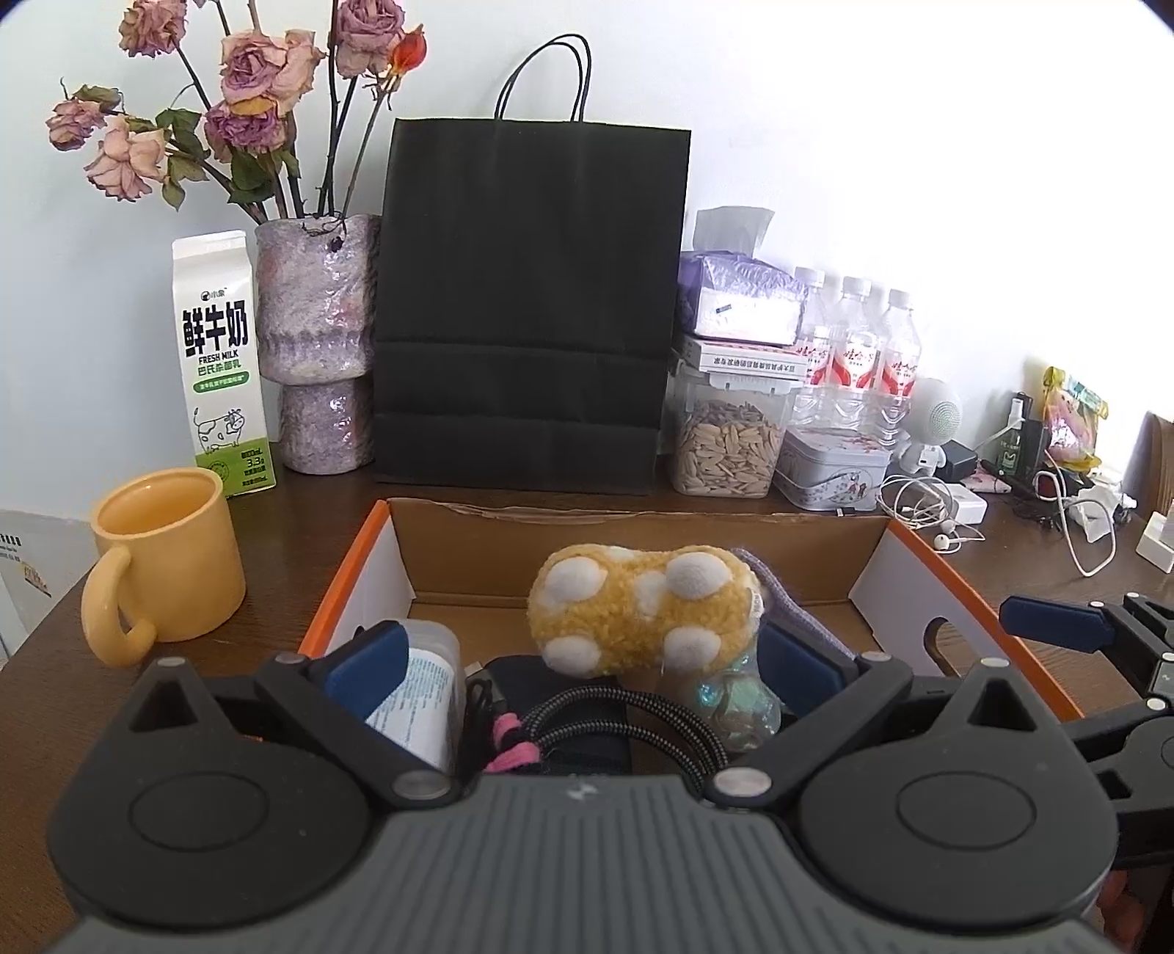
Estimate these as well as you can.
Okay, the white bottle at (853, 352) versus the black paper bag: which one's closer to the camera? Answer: black paper bag
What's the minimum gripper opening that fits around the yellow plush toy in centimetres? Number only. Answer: 4.9
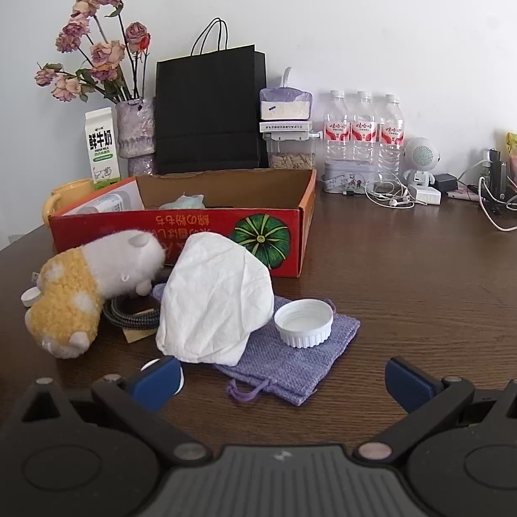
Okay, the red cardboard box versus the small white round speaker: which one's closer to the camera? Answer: red cardboard box
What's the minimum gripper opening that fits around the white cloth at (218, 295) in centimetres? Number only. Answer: 7.5
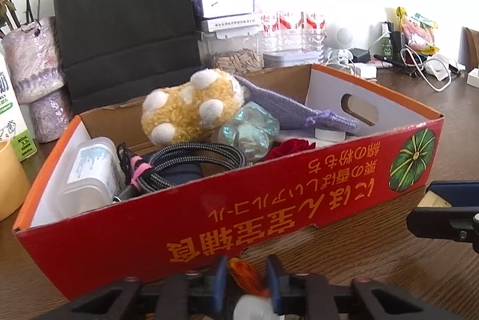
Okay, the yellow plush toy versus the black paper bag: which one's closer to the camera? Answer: yellow plush toy
